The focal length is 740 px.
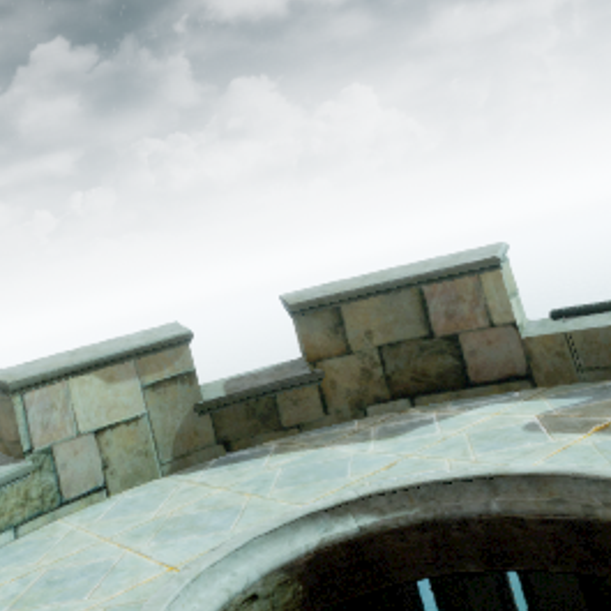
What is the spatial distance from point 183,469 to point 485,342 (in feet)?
11.7

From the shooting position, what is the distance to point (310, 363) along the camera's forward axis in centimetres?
891

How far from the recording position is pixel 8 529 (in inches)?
279

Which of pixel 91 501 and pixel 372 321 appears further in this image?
pixel 372 321

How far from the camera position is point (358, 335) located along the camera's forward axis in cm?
890

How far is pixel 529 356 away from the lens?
337 inches

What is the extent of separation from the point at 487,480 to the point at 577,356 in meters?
2.80

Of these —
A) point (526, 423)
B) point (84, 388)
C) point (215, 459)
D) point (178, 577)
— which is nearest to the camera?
point (178, 577)

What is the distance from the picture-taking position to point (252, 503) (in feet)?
22.0

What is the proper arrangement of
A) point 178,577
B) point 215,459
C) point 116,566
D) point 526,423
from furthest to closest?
point 215,459 > point 526,423 > point 116,566 > point 178,577

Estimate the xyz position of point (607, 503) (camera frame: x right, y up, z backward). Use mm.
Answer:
(1897, -1231, -5510)

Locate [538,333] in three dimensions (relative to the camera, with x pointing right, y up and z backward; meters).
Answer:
(2.39, -0.23, -8.55)

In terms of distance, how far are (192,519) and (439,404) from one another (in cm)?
335

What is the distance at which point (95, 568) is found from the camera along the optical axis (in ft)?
19.5

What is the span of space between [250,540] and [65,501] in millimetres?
2753

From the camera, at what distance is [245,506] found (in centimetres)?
669

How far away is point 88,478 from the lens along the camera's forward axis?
7.80m

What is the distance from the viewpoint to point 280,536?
5.91m

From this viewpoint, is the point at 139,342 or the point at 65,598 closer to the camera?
the point at 65,598

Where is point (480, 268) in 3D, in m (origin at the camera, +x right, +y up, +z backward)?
(1.84, 0.45, -8.52)

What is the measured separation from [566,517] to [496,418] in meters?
2.02

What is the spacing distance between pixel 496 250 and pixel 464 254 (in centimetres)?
38
